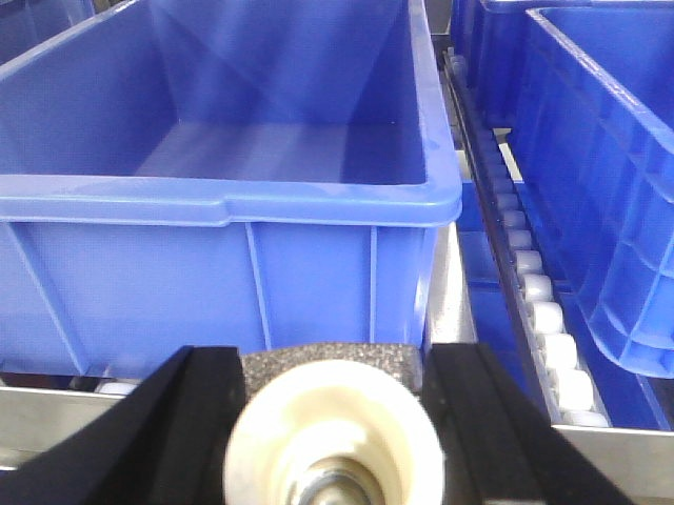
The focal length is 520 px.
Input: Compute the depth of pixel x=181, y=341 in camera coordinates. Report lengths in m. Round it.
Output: The depth is 0.36 metres.
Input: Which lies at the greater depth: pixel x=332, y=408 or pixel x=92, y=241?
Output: It's pixel x=92, y=241.
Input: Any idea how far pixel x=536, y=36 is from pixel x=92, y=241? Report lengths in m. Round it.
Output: roughly 0.47 metres
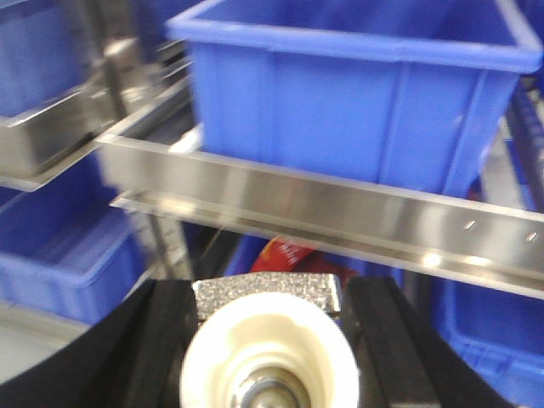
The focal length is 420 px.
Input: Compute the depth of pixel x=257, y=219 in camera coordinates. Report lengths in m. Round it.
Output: The depth is 0.53 metres.
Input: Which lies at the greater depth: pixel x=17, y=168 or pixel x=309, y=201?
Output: It's pixel x=17, y=168.
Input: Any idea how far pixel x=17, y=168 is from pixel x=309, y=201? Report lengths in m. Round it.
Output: roughly 0.47 metres
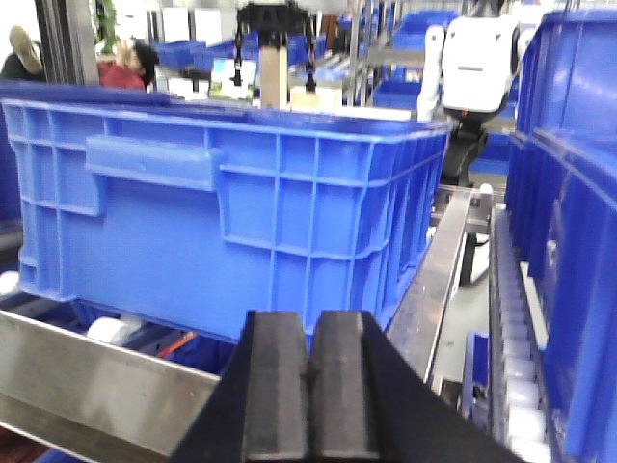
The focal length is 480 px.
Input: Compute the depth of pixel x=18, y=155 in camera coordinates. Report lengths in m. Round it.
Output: The depth is 0.38 metres.
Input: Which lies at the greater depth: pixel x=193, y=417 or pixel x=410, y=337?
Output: It's pixel x=410, y=337.
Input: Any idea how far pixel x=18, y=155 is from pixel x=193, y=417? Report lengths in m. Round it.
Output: roughly 0.25 metres
